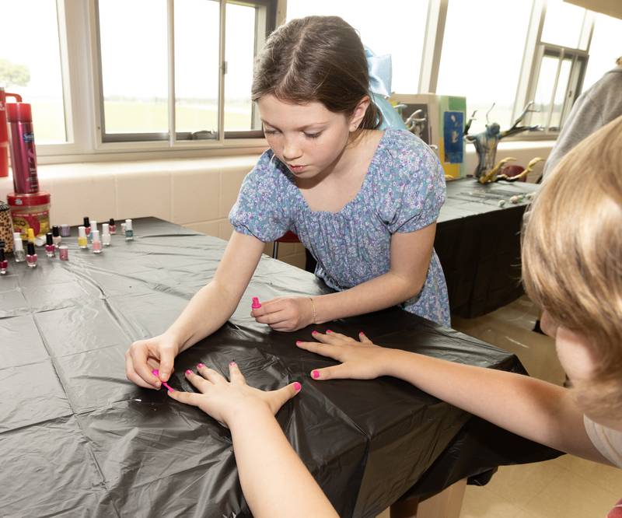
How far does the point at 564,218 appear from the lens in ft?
1.30

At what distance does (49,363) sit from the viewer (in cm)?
70

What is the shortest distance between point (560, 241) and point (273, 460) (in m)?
0.36

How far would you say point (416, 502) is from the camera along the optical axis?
1.11 metres

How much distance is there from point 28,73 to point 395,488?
1.81 meters

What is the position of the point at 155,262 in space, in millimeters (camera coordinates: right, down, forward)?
(-393, 9, 1184)

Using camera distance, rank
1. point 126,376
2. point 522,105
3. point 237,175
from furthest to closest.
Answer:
1. point 522,105
2. point 237,175
3. point 126,376

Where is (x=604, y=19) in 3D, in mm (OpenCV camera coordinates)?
(2887, -2360, 4598)

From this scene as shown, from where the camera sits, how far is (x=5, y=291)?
95 cm

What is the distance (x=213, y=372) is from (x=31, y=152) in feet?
3.31

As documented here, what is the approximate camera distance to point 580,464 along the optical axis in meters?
1.60

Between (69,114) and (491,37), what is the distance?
329 cm

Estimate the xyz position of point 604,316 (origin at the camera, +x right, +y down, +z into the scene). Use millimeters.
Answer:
(244, 47, 388)

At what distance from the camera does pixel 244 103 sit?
235cm

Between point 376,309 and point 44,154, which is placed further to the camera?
point 44,154

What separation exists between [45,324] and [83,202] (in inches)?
36.8

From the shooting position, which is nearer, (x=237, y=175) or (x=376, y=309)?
(x=376, y=309)

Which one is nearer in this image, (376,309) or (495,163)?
(376,309)

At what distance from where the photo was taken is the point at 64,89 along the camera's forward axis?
5.75ft

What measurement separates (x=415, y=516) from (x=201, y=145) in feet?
5.59

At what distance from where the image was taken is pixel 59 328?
32.0 inches

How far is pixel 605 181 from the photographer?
37cm

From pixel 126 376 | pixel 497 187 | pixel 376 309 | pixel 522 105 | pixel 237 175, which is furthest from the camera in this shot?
pixel 522 105
